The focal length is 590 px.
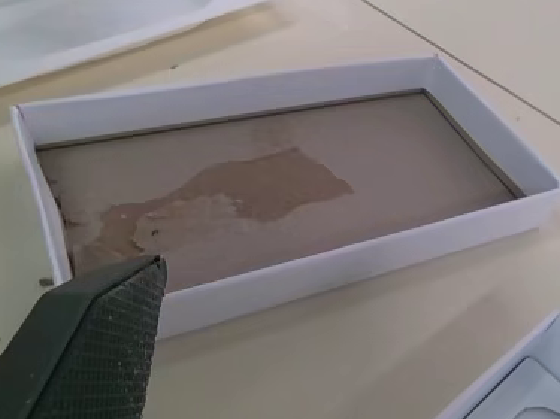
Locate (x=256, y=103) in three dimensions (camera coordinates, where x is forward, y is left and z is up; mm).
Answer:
(251, 10, 44)

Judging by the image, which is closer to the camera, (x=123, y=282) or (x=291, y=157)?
(x=123, y=282)

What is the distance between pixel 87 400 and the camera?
6.9cm

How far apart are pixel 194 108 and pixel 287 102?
0.04m

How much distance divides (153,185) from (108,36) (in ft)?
0.34

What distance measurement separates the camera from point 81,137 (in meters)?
0.23

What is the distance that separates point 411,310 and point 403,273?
0.051ft

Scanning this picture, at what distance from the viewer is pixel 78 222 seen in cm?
20.5

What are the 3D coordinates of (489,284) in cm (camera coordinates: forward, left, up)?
(21.5, -7.8, -2.8)

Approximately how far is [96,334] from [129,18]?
26.1 centimetres

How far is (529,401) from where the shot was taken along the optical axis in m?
0.18

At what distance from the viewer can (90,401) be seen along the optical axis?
0.07 meters

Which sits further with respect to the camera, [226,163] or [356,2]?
[356,2]

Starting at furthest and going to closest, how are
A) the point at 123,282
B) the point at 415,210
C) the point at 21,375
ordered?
the point at 415,210 > the point at 123,282 > the point at 21,375

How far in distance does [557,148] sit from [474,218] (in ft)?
0.34

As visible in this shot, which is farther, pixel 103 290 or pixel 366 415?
pixel 366 415

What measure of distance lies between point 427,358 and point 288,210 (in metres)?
0.07

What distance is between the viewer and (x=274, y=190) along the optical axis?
0.757ft

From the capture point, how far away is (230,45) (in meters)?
0.30

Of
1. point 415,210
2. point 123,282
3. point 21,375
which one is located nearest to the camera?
point 21,375

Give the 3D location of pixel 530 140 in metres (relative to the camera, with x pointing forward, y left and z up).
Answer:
(0.279, -0.121, 0.033)

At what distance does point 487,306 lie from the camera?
0.683 feet

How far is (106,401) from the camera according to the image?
74mm
